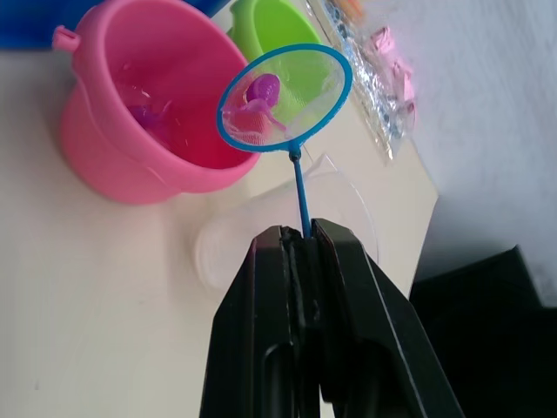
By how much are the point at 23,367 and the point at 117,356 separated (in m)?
0.045

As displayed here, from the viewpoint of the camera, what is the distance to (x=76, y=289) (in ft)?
0.620

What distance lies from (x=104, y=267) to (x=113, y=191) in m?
0.047

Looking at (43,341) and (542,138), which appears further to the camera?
(542,138)

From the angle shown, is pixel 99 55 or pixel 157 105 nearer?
pixel 99 55

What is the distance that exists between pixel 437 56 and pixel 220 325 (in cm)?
77.3

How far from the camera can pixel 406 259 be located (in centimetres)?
52.1

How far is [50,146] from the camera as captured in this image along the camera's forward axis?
0.651 feet

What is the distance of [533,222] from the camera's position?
2.547 ft

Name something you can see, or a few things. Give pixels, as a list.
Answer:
- round mesh net (283, 97)

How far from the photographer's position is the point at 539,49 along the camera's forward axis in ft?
1.977

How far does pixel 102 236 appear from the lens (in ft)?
0.679

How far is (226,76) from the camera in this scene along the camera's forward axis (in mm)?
231

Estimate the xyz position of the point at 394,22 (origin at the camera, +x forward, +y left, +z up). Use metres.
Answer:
(0.684, -0.236, 0.375)

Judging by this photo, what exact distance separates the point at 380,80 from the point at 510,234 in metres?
0.522

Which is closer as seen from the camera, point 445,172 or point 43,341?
point 43,341

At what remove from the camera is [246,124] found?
7.41 inches

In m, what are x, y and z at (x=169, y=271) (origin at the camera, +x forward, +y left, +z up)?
(0.233, 0.075, -0.044)
